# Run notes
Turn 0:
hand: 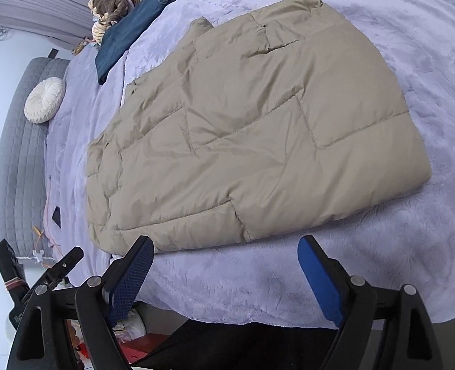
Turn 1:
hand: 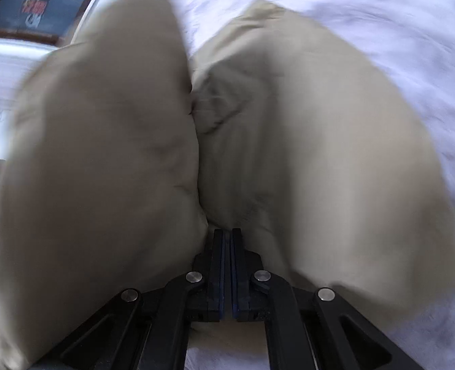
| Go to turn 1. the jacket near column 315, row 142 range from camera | 10.8 centimeters |
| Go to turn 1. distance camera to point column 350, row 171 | 9.5 centimeters |
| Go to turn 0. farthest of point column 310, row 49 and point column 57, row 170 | point column 57, row 170 |
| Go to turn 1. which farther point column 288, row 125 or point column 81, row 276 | point column 288, row 125 |
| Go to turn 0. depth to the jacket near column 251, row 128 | 18.1 centimeters |
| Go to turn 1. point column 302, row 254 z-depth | 10.5 centimeters |
